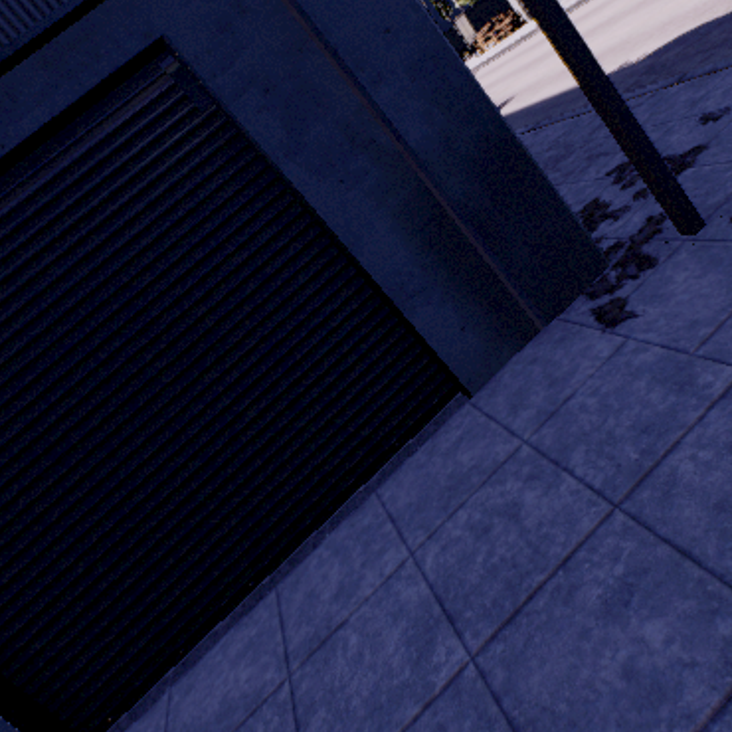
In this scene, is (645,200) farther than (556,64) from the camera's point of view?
No

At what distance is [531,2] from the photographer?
194 inches

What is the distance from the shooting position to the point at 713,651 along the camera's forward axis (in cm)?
299

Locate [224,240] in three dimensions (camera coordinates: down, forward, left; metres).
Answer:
(-1.25, 6.05, 1.34)

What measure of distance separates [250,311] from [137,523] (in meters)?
2.28

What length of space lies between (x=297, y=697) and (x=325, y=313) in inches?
128

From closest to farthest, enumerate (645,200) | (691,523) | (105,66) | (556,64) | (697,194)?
(691,523), (105,66), (697,194), (645,200), (556,64)

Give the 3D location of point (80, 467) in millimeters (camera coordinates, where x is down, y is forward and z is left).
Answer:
(881, 6234, 2630)

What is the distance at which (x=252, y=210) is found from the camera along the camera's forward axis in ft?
19.8

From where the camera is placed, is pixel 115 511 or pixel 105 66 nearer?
pixel 105 66

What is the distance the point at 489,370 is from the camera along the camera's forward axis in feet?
21.6

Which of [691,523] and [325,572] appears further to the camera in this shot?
[325,572]

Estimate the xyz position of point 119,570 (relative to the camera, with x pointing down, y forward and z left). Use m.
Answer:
(1.88, 6.53, 2.32)

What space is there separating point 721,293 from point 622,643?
2840 millimetres

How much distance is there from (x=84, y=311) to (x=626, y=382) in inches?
187

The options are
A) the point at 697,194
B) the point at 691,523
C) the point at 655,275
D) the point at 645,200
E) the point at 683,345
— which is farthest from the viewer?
the point at 645,200

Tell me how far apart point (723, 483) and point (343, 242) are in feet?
12.3

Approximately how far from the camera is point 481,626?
13.5 ft

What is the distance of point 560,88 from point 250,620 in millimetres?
16555

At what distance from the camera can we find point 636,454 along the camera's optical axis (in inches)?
166

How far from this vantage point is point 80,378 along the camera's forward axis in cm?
606

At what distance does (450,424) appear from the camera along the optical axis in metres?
6.30

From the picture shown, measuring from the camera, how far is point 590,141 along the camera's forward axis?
1022 centimetres
